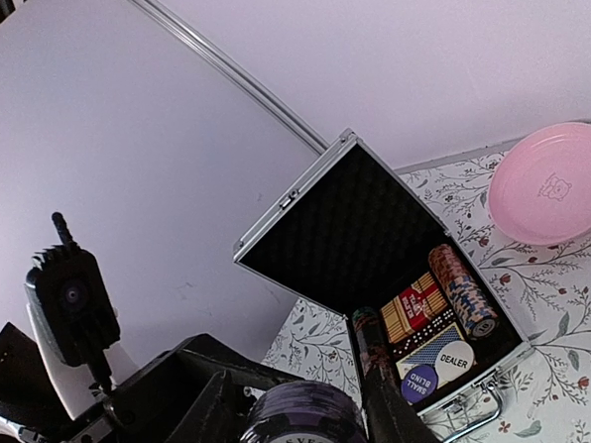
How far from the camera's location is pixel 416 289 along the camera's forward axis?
42.9cm

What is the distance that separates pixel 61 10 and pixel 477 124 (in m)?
0.901

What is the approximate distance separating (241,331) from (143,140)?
461 millimetres

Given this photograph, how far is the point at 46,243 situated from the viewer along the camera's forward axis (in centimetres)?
53.0

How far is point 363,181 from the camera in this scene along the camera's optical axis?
1.195ft

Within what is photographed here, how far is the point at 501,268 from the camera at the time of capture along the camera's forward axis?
0.364 m

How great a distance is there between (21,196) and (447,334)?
74.8cm

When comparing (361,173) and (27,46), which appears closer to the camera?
(361,173)

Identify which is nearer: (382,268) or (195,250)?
(382,268)

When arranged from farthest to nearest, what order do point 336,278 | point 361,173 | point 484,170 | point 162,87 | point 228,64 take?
point 228,64 > point 162,87 > point 484,170 > point 336,278 > point 361,173

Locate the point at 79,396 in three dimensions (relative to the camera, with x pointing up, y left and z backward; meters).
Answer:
(-0.091, 0.111, -0.134)

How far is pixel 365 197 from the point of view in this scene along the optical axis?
377 millimetres

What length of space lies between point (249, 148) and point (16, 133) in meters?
0.519

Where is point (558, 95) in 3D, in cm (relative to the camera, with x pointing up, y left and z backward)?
(17.8, -37.8, -35.9)

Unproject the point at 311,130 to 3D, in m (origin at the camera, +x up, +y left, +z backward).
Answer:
(0.218, -0.039, -0.788)

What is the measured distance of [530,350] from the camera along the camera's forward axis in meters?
0.272

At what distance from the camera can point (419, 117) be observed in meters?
0.571

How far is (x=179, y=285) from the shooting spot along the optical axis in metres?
0.662

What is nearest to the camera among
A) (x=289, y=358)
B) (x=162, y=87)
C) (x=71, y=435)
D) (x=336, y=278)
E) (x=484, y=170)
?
(x=71, y=435)

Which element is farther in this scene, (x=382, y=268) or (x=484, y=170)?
(x=484, y=170)

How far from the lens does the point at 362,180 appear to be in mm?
363

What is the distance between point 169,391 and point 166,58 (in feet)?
2.343

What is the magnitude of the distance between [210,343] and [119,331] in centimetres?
5.0
